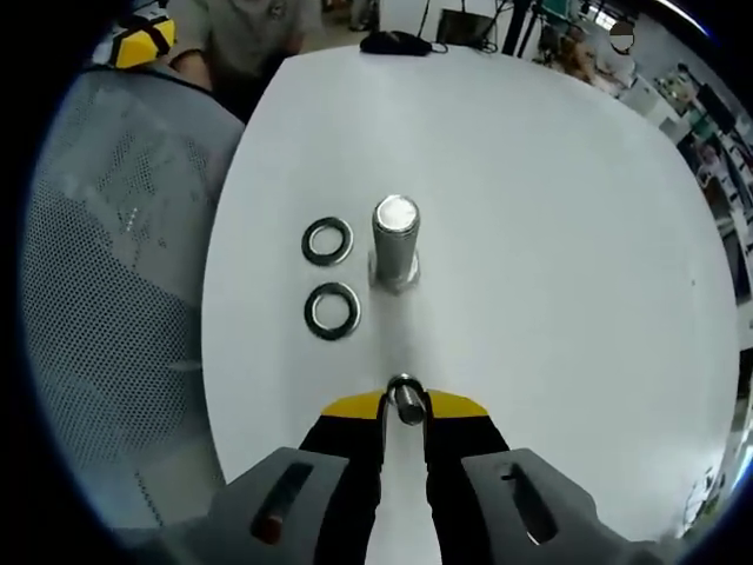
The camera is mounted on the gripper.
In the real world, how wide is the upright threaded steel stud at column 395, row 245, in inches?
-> 0.7 in
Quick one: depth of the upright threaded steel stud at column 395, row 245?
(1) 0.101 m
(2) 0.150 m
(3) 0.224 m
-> 1
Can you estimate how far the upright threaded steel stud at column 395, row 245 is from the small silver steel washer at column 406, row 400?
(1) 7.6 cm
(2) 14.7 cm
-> 1
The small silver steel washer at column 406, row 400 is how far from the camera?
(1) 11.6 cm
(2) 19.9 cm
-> 1
